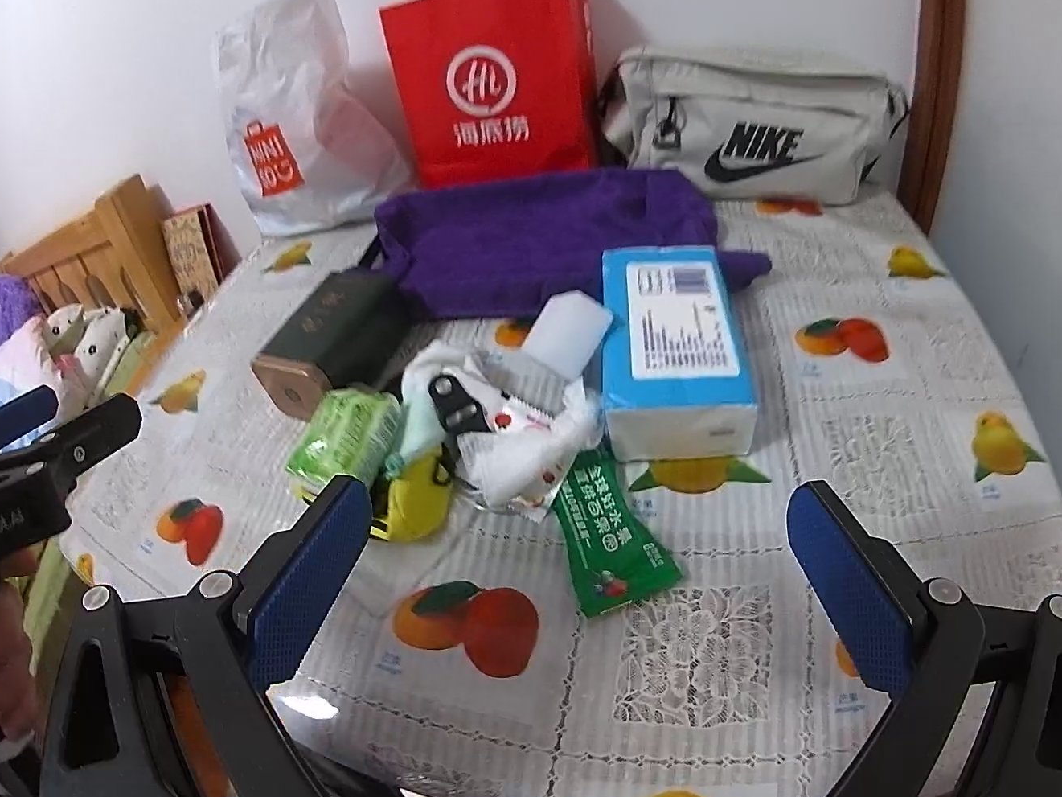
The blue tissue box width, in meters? 0.087 meters
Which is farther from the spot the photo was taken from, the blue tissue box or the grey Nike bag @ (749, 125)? The grey Nike bag
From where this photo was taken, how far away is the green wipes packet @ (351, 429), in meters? 0.272 meters
